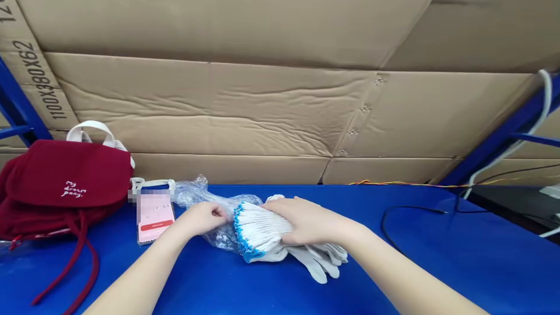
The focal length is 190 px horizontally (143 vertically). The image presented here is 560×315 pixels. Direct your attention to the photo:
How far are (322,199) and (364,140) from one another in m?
0.25

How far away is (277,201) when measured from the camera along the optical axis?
13.55 inches

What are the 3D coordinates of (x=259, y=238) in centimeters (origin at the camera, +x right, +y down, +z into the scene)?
(-3.3, 17.7, 30.3)

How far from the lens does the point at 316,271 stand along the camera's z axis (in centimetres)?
32.5

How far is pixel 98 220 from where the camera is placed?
0.977 feet

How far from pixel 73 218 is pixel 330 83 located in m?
0.62

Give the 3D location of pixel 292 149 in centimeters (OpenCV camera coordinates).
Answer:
(3.0, -2.9, 54.6)

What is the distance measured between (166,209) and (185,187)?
8.2 centimetres

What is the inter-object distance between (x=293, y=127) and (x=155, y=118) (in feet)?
1.13

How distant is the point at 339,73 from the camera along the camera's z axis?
0.45 metres

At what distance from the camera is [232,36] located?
1.080 feet

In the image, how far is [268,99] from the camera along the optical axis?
17.23 inches

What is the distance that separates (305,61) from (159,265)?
1.726 feet

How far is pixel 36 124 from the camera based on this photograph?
11.68 inches

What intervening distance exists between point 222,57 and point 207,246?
47.2 centimetres

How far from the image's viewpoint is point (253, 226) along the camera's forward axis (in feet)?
1.04

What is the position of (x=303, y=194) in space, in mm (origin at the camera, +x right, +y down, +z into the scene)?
(66, 147, 599)

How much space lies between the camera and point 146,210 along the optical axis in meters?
0.35
